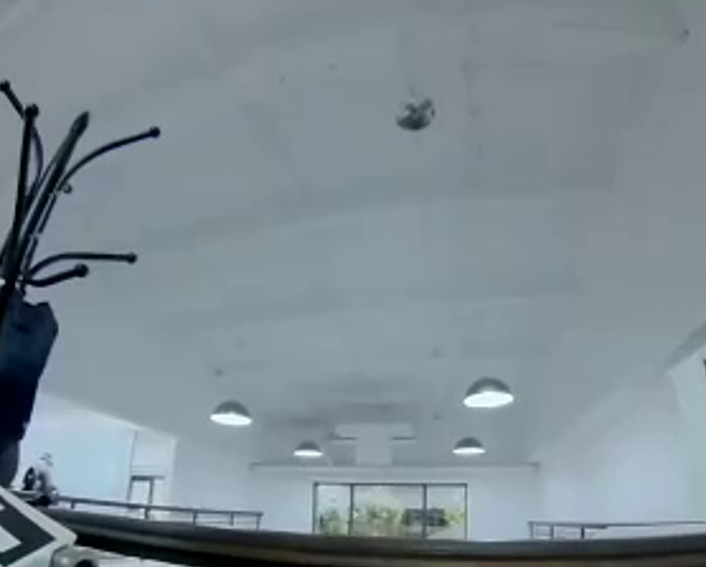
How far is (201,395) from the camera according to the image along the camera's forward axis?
5992 mm

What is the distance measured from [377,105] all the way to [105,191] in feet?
8.140

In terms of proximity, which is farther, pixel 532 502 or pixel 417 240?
pixel 532 502

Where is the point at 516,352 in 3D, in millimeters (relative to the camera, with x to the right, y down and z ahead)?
(2436, 904, 5512)

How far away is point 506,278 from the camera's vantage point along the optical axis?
4.459m

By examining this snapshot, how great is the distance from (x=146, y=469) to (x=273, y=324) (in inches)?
144.73

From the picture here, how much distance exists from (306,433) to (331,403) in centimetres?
105.0

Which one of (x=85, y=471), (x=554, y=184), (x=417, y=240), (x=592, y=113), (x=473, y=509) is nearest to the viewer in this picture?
(x=592, y=113)

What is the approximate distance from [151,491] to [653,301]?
7235mm

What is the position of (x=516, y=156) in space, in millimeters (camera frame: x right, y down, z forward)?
(1387, -1135, 3365)

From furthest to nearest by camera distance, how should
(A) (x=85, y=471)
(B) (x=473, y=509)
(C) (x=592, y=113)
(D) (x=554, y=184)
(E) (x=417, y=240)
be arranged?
1. (B) (x=473, y=509)
2. (A) (x=85, y=471)
3. (E) (x=417, y=240)
4. (D) (x=554, y=184)
5. (C) (x=592, y=113)

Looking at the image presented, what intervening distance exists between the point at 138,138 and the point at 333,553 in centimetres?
88.0

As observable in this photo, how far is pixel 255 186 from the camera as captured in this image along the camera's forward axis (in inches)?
138.83

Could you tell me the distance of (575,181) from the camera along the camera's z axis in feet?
11.562

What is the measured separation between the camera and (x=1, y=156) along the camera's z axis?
2655 millimetres

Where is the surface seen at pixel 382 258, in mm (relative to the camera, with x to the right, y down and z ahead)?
(311, -274, 4255)

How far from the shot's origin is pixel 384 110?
3062 millimetres

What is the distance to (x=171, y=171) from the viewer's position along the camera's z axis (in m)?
3.293

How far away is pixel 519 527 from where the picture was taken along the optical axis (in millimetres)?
5632

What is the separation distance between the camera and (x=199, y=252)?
4.039 metres

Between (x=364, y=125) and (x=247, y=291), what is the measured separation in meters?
2.317

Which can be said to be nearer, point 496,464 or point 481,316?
point 481,316

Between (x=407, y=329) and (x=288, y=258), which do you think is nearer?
(x=288, y=258)
